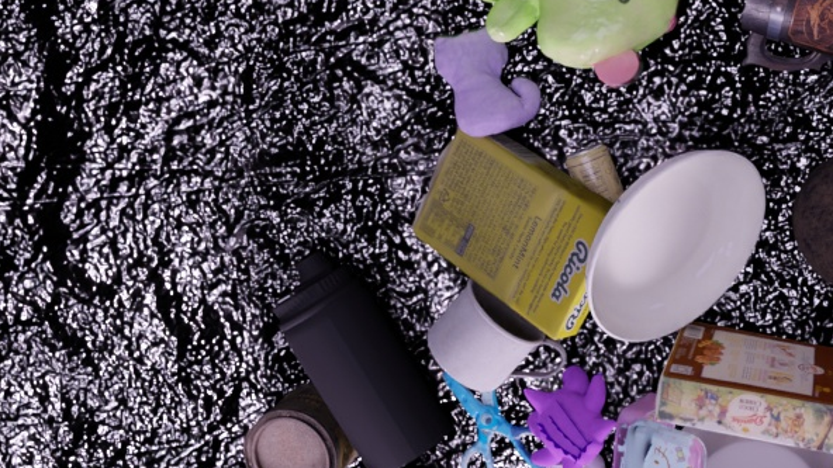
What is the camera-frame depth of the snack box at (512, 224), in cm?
110.9
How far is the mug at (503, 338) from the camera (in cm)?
113.7
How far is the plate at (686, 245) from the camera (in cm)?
106.3
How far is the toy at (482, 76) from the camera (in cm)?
110.6
